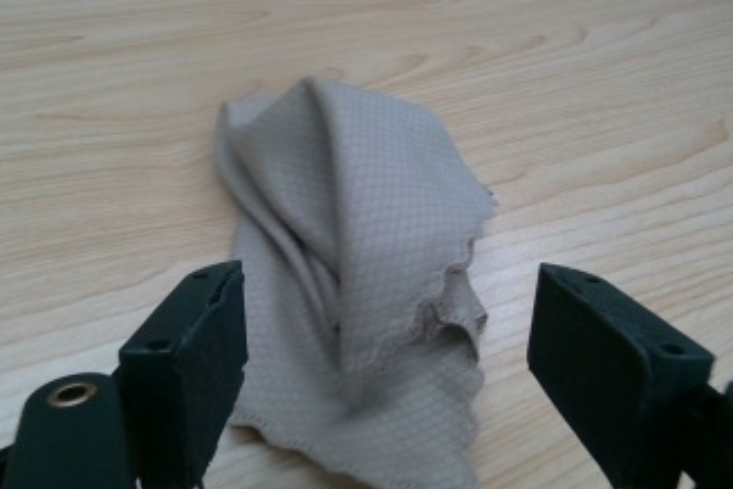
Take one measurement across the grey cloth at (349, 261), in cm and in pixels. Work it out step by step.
Physical size ≈ 11.0 cm
Edge pixels: (338, 470), (358, 91)
Apparent size = √((358 - 338)² + (470 - 91)²) = 380 px
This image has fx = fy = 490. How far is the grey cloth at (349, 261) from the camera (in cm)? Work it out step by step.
Distance from the camera = focal length · physical size / apparent size = 490 · 11.0 / 380 = 14.2 cm
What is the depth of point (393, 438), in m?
0.140
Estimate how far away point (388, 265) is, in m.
0.133
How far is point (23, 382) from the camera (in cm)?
14.1
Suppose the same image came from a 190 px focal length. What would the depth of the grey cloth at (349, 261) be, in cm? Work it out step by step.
Distance from the camera = focal length · physical size / apparent size = 190 · 11.0 / 380 = 5.5 cm
